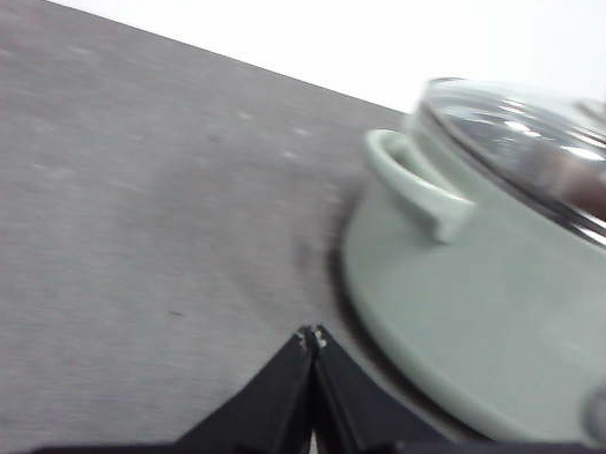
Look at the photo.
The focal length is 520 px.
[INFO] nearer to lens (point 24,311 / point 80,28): point 24,311
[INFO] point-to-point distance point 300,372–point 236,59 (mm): 705
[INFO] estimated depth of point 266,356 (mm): 292
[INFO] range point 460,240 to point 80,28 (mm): 569
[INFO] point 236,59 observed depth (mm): 750
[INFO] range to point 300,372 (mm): 105
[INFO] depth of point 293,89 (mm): 725
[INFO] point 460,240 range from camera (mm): 253
